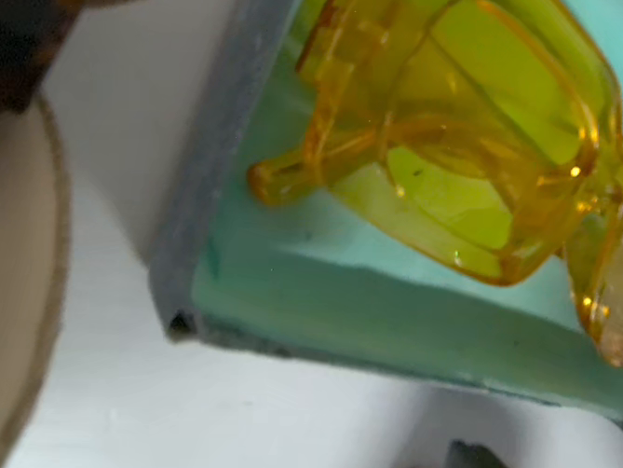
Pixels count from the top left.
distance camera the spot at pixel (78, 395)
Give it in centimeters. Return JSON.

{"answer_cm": 10.5}

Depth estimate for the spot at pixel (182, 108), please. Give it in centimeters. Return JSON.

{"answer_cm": 10.2}

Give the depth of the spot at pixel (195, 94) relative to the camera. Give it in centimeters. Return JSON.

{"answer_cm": 10.2}

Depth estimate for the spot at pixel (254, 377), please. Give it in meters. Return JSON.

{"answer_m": 0.129}

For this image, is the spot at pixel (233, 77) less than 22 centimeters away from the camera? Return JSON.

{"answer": true}

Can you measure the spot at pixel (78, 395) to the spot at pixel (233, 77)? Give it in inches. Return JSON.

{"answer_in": 2.2}

